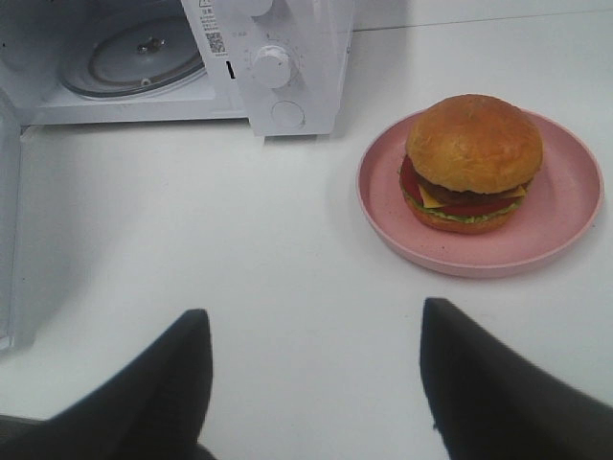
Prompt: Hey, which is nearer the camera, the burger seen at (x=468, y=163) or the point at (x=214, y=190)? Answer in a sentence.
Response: The burger seen at (x=468, y=163) is closest.

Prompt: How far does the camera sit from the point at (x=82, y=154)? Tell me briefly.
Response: Looks like 59.0cm.

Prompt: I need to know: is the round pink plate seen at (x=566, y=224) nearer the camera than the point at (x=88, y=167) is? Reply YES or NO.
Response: YES

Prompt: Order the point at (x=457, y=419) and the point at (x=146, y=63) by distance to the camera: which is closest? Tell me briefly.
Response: The point at (x=457, y=419), I think.

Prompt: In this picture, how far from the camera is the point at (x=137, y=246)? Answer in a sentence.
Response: That's 47.9cm.

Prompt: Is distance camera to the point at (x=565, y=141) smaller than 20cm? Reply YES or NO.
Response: NO

